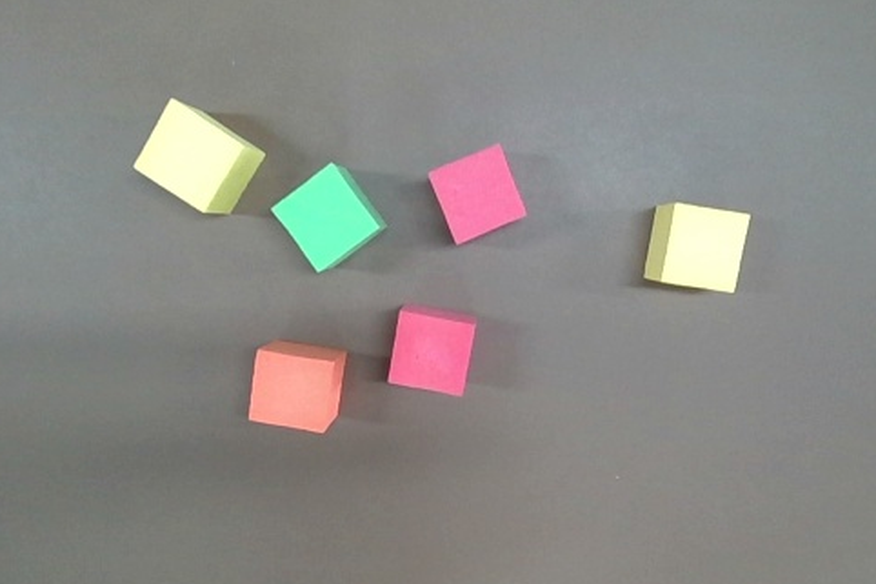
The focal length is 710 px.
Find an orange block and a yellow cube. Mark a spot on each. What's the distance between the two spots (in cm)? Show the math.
Orange block: pixel (297, 381), depth ≈ 56.6 cm
Yellow cube: pixel (191, 157), depth ≈ 52.9 cm
Gap across the image ≈ 18.4 cm
Depth gap = 56.6 − 52.9 = 3.7 cm
Total distance = √(gap across the image² + depth gap²) = √(18.4² + 3.7²) = 18.8 cm
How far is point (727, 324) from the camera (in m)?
0.62
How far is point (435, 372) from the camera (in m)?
0.57
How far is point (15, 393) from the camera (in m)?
0.62
